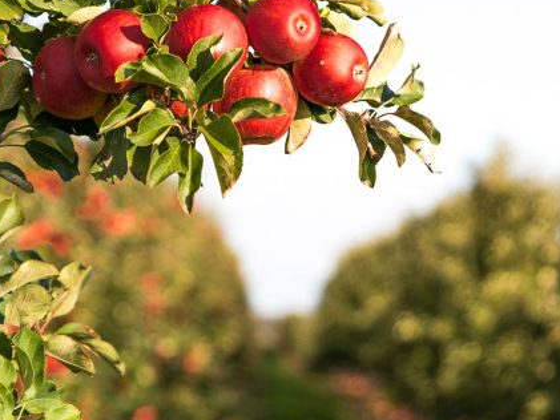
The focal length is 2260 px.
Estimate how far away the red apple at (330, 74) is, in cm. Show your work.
Endpoints: (292, 69), (369, 69)
Actual span ≈ 7.3 cm
Apparent span = 369 - 292 = 77 px
Distance from the camera = focal length · actual span / apparent span = 2260 · 7.3 / 77 = 214.3 cm
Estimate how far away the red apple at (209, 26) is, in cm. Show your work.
Endpoints: (165, 40), (248, 40)
Actual span ≈ 7.6 cm
Apparent span = 248 - 165 = 83 px
Distance from the camera = focal length · actual span / apparent span = 2260 · 7.6 / 83 = 206.9 cm
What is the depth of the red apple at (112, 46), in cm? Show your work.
Endpoints: (112, 9), (112, 93)
Actual span ≈ 7.9 cm
Apparent span = 93 - 9 = 84 px
Distance from the camera = focal length · actual span / apparent span = 2260 · 7.9 / 84 = 212.5 cm
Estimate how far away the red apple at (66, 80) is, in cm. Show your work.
Endpoints: (48, 41), (90, 117)
Actual span ≈ 8.4 cm
Apparent span = √((90 - 48)² + (117 - 41)²) = 87 px
Distance from the camera = focal length · actual span / apparent span = 2260 · 8.4 / 87 = 218.2 cm
